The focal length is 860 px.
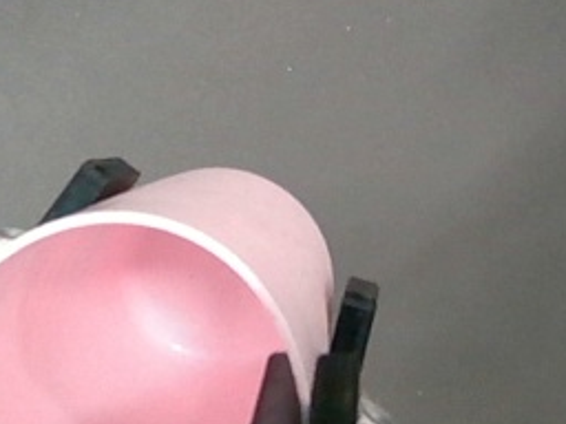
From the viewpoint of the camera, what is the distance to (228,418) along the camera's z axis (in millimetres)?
215

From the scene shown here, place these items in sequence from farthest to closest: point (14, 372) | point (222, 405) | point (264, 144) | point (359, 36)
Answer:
point (264, 144), point (359, 36), point (222, 405), point (14, 372)

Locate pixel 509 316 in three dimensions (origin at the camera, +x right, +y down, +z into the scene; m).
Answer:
(0.141, 0.064, 0.530)

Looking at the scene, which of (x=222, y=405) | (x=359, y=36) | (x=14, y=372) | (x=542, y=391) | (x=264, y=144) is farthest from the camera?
(x=542, y=391)

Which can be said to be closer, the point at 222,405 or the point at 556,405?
the point at 222,405

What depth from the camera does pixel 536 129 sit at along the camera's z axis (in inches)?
19.10

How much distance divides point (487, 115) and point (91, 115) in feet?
0.772

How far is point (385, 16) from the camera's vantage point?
18.66 inches

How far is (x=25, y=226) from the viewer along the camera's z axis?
55.6cm

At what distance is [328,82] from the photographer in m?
0.493

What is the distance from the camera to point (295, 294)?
0.160 metres

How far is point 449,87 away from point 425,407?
212mm

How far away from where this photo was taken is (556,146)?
487 millimetres

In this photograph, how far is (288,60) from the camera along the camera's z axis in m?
0.491

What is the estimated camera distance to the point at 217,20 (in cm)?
48.9

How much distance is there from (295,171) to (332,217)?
0.037m

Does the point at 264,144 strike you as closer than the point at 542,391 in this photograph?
Yes

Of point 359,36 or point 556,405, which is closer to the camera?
point 359,36

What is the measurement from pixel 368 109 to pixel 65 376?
1.081 ft

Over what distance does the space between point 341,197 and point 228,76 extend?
0.099 meters

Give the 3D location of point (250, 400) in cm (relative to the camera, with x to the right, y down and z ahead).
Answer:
(-0.7, 4.6, 22.0)

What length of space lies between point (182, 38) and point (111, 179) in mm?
290

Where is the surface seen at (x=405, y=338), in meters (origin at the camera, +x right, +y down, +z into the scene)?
(0.078, 0.079, 0.545)
